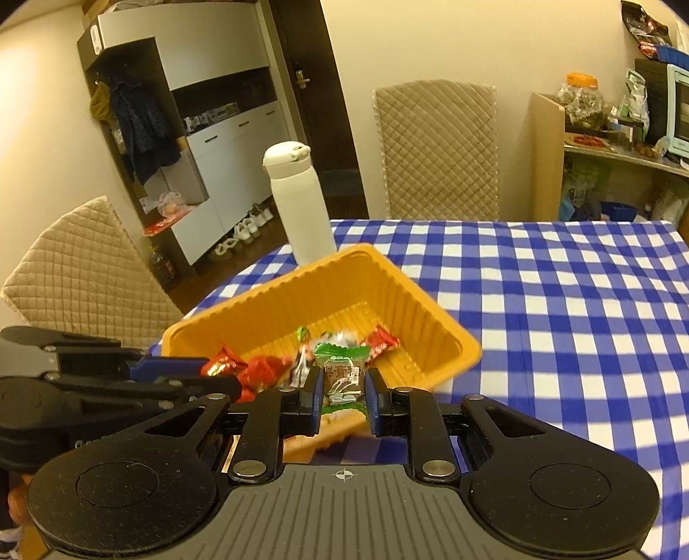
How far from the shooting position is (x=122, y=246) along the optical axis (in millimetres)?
771

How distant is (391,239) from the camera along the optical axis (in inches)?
19.80

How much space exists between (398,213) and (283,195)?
0.844m

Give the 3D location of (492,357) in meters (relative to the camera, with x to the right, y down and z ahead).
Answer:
(0.151, 0.061, 0.299)

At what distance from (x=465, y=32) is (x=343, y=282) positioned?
1.081m

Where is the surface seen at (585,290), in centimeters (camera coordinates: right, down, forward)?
(31.0, -0.9, 32.7)

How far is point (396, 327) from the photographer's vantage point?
1.128ft

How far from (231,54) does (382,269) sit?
2681 mm

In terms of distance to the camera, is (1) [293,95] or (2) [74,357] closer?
(2) [74,357]

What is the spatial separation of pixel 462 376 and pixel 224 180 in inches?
92.19

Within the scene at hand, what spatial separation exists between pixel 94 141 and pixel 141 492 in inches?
92.83

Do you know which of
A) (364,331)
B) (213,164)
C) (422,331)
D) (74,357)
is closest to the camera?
(74,357)

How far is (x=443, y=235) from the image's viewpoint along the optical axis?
479mm

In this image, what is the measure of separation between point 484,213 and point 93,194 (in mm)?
2206

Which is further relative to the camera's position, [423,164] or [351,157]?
[351,157]

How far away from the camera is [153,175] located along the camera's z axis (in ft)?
6.223

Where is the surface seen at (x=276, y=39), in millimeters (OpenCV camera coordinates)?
(-625, -2418, 2246)

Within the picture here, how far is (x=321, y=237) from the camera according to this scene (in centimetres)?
46.8

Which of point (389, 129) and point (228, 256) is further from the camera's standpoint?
point (228, 256)

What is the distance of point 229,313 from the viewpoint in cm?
35.5

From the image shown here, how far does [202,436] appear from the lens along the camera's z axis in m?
0.066

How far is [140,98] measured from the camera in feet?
4.867

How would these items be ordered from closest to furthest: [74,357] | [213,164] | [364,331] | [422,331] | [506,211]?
[74,357] → [422,331] → [364,331] → [506,211] → [213,164]
